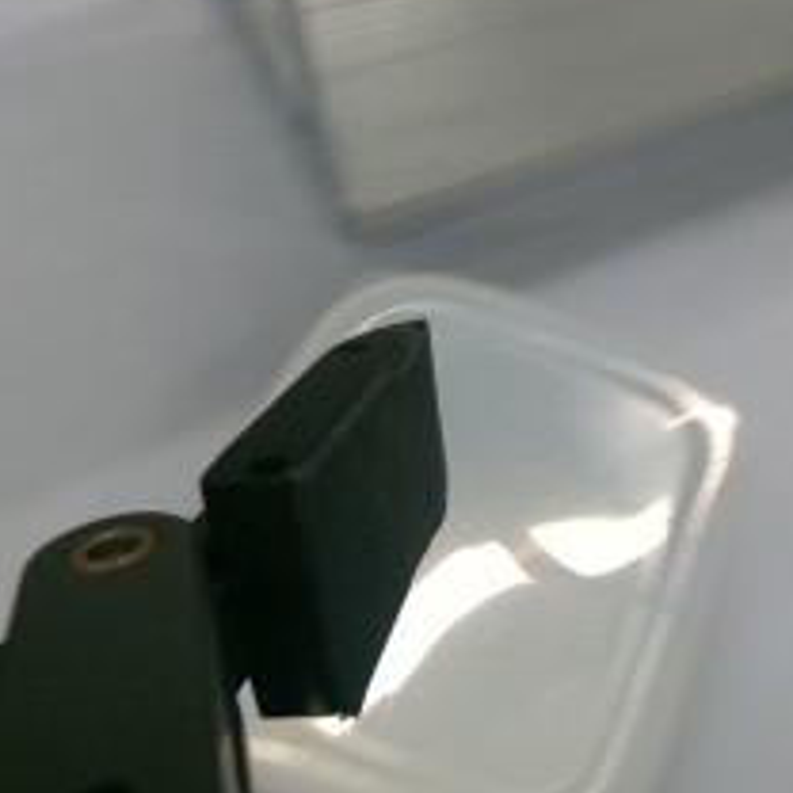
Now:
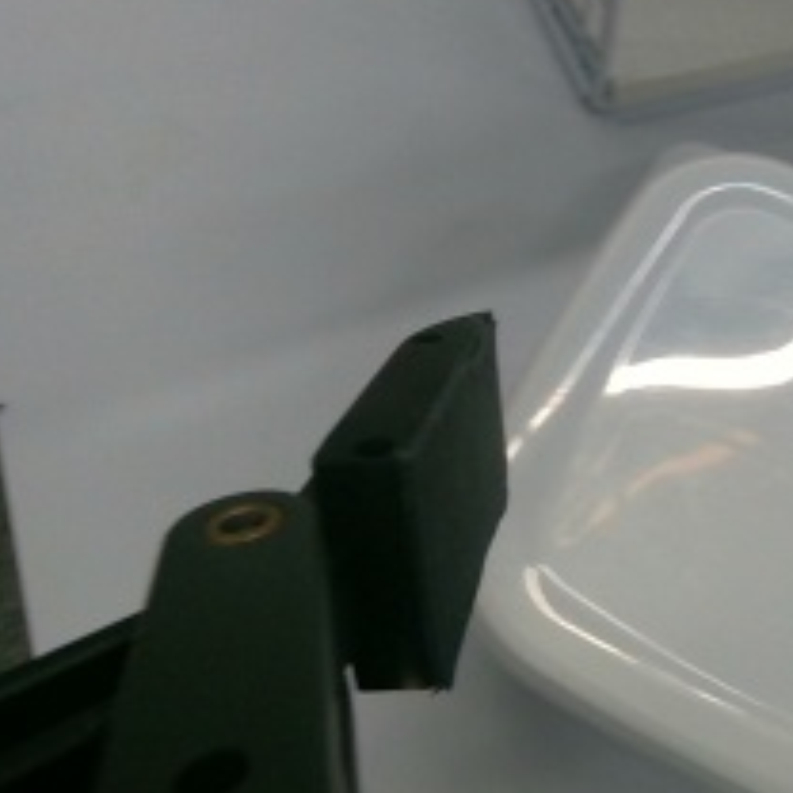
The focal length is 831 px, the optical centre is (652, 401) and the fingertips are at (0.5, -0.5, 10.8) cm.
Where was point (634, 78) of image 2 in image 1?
[376, 205]
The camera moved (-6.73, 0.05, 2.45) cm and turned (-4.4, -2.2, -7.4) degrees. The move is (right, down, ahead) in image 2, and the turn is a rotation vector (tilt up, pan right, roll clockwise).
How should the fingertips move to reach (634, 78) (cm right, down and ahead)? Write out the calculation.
In image 1: (376, 205)
Lens distortion: small
Corrected for the turn = (376, 205) rotated by (4.4, 2.2, 7.4) degrees = (437, 106)
Disparity in x = 437 − 634 = -197 px
Pixels from centre = 437 − 652 = -215 px
Depth = (focal length × move right − pixels from centre × move ahead) / disparity = (831 × (-6.73) − (-215) × 2.45) / (-197) = (-5592.63 − (-526.75)) / (-197) = -5065.88 / (-197) = 25.7 cm
Right of the camera = (x − centre x) × depth / focal length = (634 − 652) × 25.7 / 831 = -0.6 cm
Down from the camera = (y − centre y) × depth / focal length = (78 − 401) × 25.7 / 831 = -10.0 cm
From the fingertips = (right, down, depth) − fingertips = (-0.6, -10.0, 25.7) − (0.5, -0.5, 10.8) = (-1.1, -9.5, 14.9) cm
Between the fingers? no
